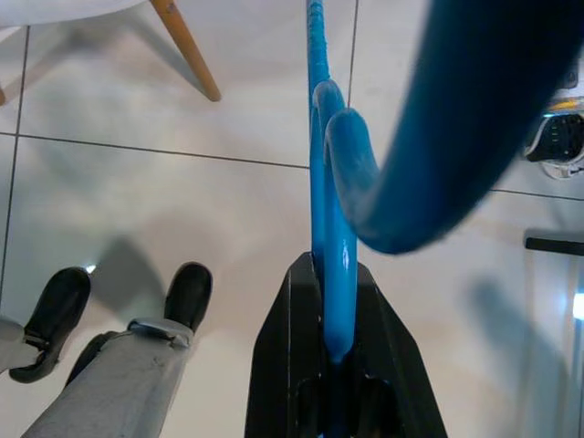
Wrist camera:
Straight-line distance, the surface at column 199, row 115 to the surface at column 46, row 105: 262 mm.
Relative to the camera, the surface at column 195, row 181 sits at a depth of 670 mm.
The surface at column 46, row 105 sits 637 mm from the camera.
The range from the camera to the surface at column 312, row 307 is 75 mm.
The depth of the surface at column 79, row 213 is 640 mm.
